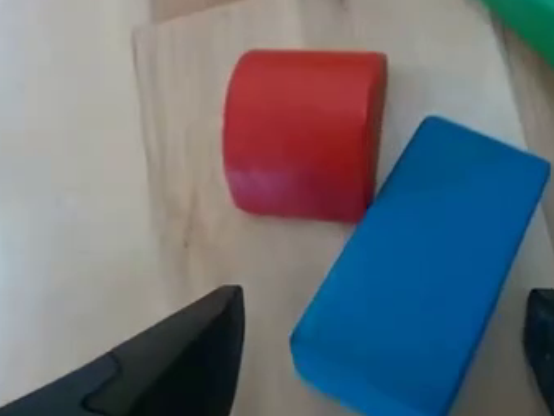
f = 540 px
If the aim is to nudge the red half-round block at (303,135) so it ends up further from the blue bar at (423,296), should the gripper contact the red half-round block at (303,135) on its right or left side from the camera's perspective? right
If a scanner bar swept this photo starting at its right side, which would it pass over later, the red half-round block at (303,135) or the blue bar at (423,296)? the red half-round block
